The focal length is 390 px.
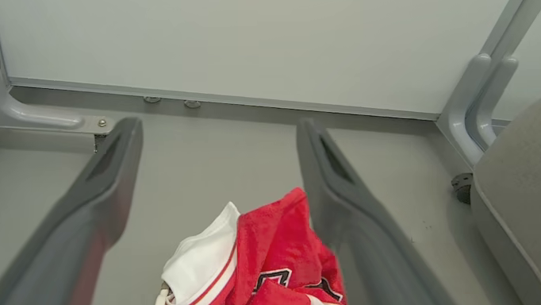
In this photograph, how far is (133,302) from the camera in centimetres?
54.1

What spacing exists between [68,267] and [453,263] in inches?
30.07

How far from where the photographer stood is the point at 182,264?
426 mm

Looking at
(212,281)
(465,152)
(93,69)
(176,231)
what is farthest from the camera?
(465,152)

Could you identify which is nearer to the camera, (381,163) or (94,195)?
(94,195)

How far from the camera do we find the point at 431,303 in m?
0.066

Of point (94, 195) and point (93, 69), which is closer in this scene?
point (94, 195)

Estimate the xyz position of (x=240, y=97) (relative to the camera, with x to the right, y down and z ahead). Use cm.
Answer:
(-6.2, -11.7, 81.5)

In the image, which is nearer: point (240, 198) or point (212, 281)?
point (212, 281)

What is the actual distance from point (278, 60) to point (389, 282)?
2.390ft

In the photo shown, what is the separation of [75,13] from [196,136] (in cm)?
34.0

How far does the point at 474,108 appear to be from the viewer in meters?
0.925

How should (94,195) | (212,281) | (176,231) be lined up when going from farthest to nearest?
(176,231)
(212,281)
(94,195)

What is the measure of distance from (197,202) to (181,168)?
3.30 inches

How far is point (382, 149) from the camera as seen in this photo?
3.001ft

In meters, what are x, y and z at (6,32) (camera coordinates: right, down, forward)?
(-0.482, -0.219, 0.626)

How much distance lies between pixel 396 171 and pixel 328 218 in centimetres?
82.2

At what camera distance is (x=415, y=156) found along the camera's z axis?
923 millimetres

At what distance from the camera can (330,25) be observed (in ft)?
2.411

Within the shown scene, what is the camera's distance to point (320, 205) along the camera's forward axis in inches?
3.55

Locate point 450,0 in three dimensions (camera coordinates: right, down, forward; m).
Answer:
(0.332, -0.283, 0.743)

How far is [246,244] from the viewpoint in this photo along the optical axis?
44.1cm

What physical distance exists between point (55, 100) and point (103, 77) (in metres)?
0.155
